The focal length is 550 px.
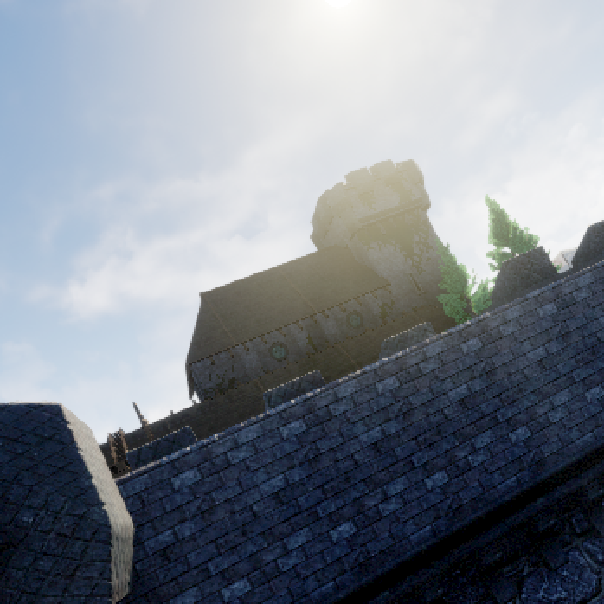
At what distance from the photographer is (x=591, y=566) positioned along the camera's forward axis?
25.0ft

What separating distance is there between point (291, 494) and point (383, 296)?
3406 centimetres

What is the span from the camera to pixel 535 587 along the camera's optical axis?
738 cm

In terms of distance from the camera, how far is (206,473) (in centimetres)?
689

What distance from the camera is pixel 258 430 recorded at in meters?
7.21

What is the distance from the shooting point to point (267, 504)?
6.85m

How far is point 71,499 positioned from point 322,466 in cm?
343

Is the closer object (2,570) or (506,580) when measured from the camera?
(2,570)

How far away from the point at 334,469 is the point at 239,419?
26.0 m

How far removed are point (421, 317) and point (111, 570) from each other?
35.1m

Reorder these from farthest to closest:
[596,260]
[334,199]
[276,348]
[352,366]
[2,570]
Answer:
[334,199]
[276,348]
[352,366]
[596,260]
[2,570]

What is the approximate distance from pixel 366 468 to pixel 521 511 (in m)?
2.42

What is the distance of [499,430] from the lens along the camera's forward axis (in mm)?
7737

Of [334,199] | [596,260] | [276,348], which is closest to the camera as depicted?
[596,260]

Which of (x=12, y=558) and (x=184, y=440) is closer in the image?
(x=12, y=558)

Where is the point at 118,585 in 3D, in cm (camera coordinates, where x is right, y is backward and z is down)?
(-160, -464, 250)

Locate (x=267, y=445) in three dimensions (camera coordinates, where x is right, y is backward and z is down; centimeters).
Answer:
(-44, -715, 192)

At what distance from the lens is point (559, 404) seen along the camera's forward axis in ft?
26.4

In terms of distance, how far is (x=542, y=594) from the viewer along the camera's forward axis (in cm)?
736

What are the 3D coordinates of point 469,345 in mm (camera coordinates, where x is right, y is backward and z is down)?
(2547, -8193, 685)

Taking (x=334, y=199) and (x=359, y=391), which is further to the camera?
(x=334, y=199)

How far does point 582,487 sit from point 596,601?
1.73 m

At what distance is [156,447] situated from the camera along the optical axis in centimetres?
1099
